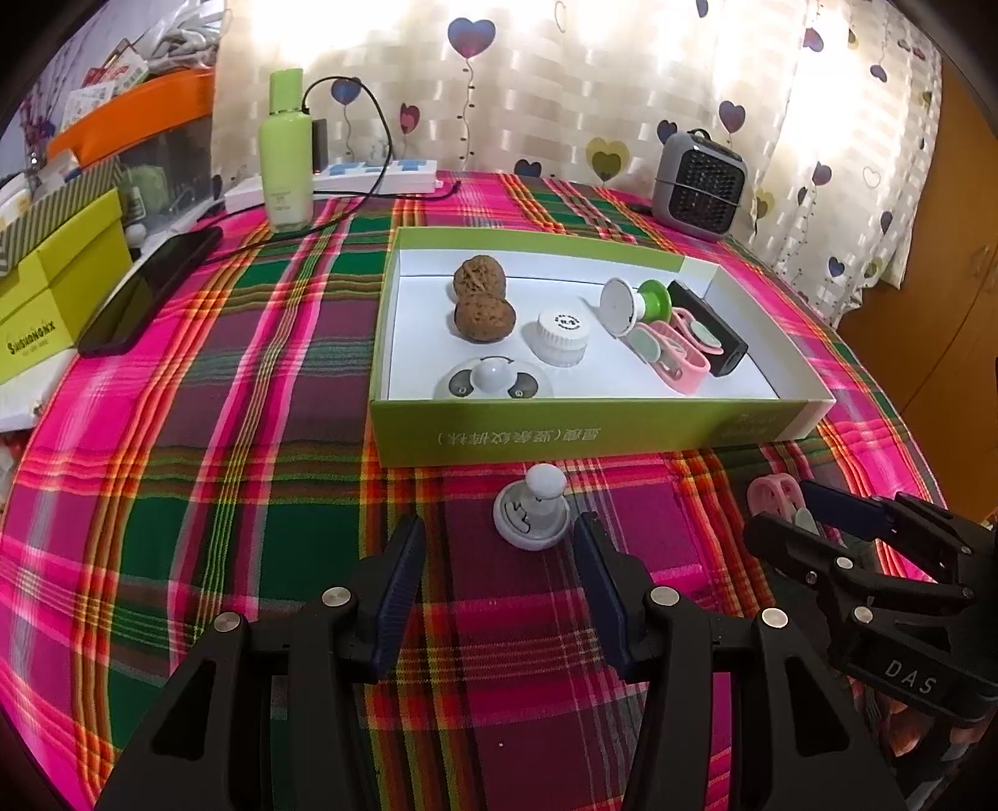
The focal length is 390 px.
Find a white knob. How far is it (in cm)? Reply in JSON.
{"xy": [532, 515], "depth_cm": 11.7}
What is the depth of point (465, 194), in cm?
36.3
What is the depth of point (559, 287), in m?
0.237
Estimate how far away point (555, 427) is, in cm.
13.1
